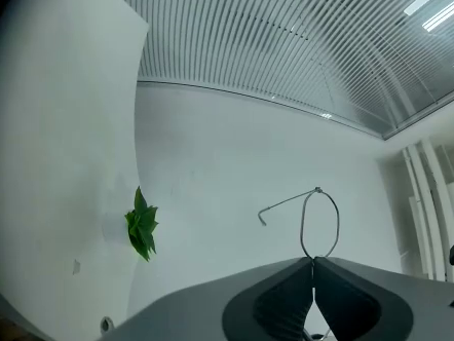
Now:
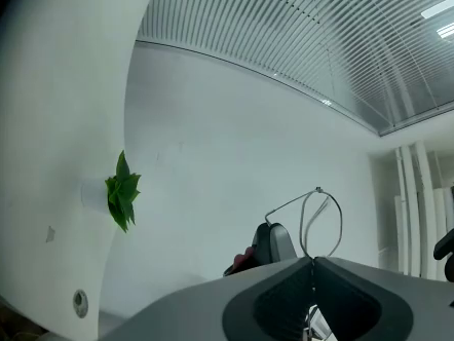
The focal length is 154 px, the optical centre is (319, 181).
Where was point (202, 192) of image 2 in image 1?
[218, 217]
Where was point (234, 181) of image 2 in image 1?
[248, 203]
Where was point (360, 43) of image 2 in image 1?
[350, 52]
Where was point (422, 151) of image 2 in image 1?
[429, 147]
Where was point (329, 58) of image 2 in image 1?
[322, 72]
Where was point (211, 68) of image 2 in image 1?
[212, 98]
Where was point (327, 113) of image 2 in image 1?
[329, 126]
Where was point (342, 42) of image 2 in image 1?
[333, 54]
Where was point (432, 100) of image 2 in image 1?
[430, 95]
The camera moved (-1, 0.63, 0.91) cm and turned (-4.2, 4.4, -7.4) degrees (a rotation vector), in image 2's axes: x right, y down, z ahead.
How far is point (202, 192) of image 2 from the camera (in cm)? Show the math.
Same point in image 1: (218, 217)
Lens distortion: too large to triangulate
Depth ≈ 63.3 cm
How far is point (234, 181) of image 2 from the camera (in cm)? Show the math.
Same point in image 1: (248, 203)
Lens distortion: too large to triangulate
Depth ≈ 74.9 cm
